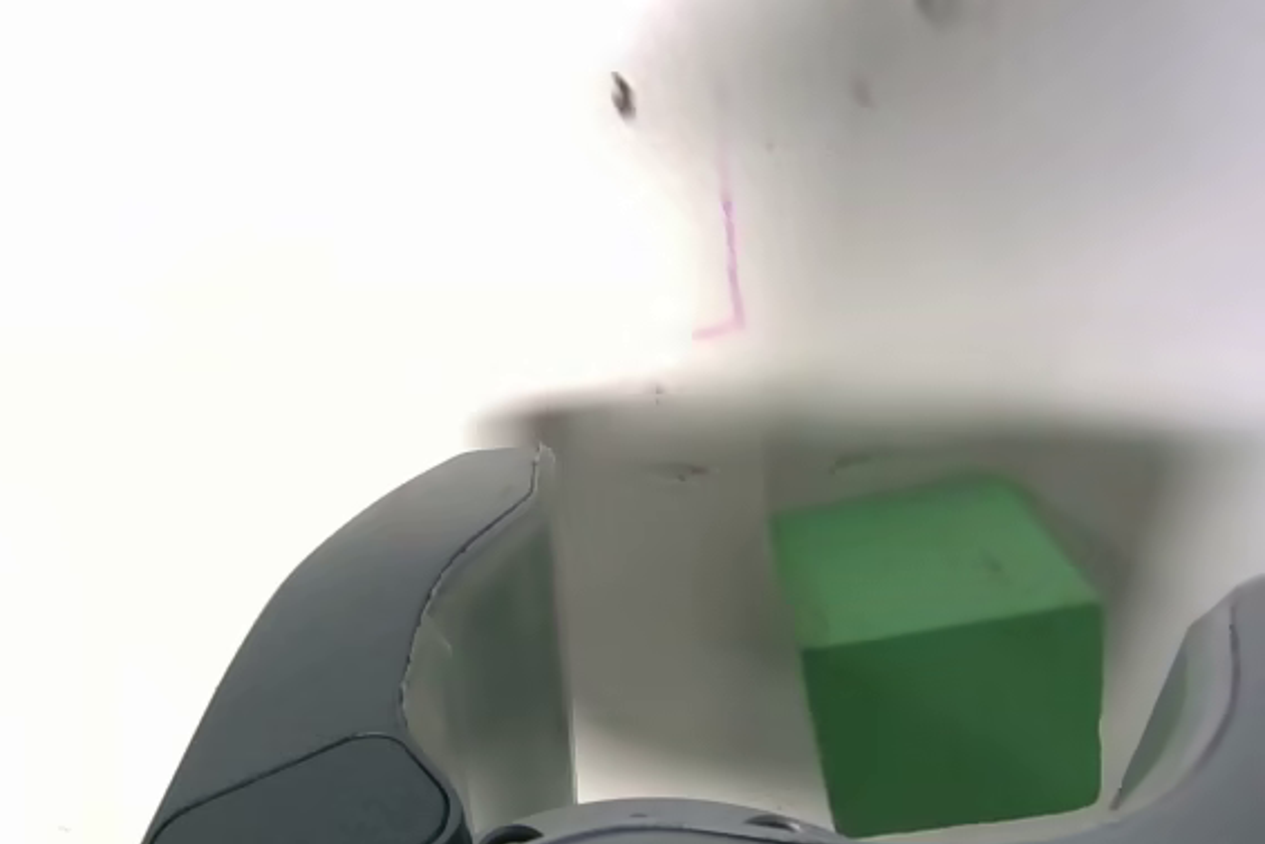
the green cube at [948, 627] real width ... 37 mm.
real length of the green cube at [948, 627] ... 53 mm.
